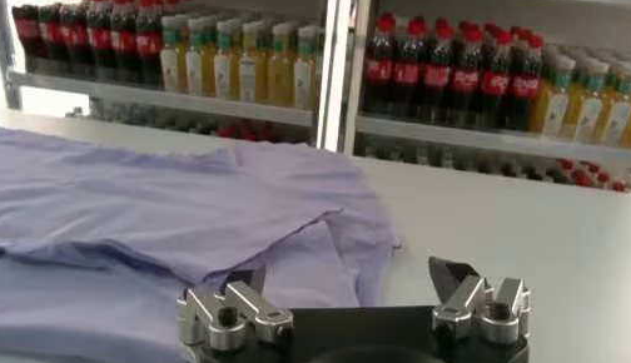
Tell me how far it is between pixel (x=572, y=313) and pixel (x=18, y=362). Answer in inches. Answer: 14.1
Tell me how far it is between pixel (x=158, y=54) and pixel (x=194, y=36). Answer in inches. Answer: 4.6
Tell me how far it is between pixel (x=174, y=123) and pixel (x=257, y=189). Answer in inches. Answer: 40.5
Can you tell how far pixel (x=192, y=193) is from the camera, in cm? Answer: 42.9
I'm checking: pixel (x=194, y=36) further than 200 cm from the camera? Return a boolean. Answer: false
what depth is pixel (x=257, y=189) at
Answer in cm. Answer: 44.7
